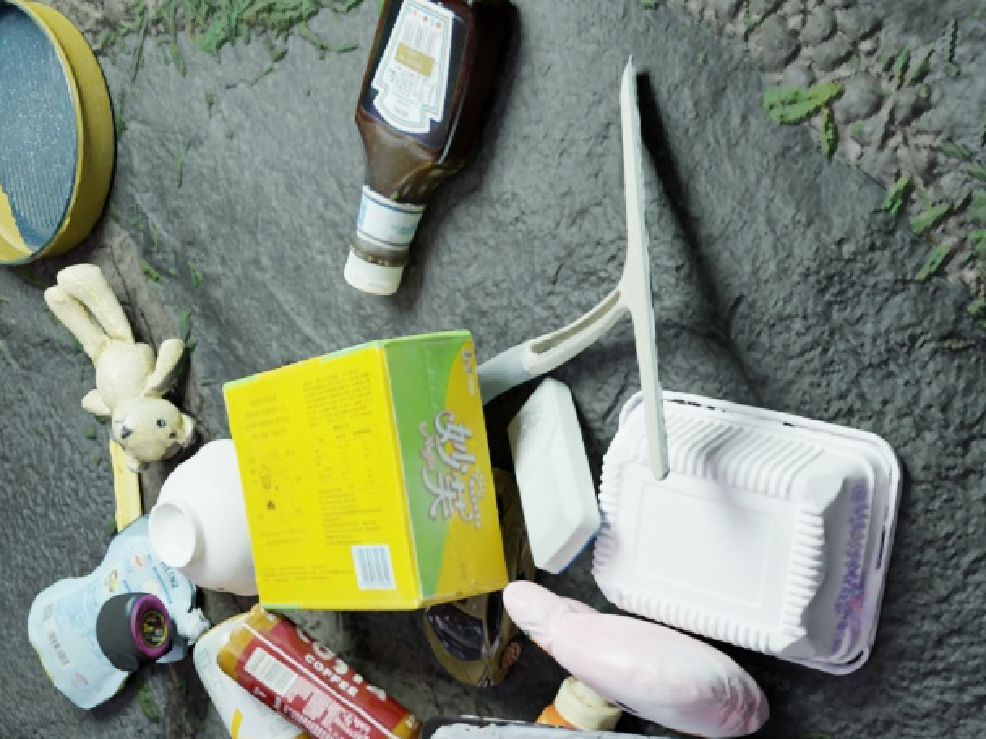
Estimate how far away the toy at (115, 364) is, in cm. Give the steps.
Edges: (78, 263), (151, 467)
Real size: about 16.1 cm
Size in pixels = sqrt((151 - 78)^2 + (467 - 263)^2) = 217 px
Focal length: about 1490 px
Distance = focal length * real size / size in pixels = 1490 * 16.1 / 217 = 110.5 cm
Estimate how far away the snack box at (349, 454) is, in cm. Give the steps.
Edges: (365, 342), (406, 610)
Real size: about 17.1 cm
Size in pixels = sqrt((406 - 365)^2 + (610 - 342)^2) = 271 px
Distance = focal length * real size / size in pixels = 1490 * 17.1 / 271 = 94.0 cm
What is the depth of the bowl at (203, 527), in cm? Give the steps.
Edges: (216, 439), (239, 596)
Real size: about 11.5 cm
Size in pixels = sqrt((239 - 216)^2 + (596 - 439)^2) = 159 px
Distance = focal length * real size / size in pixels = 1490 * 11.5 / 159 = 107.8 cm
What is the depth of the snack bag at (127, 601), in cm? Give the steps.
Edges: (46, 674), (189, 580)
Real size: about 13.7 cm
Size in pixels = sqrt((189 - 46)^2 + (674 - 580)^2) = 171 px
Distance = focal length * real size / size in pixels = 1490 * 13.7 / 171 = 119.4 cm
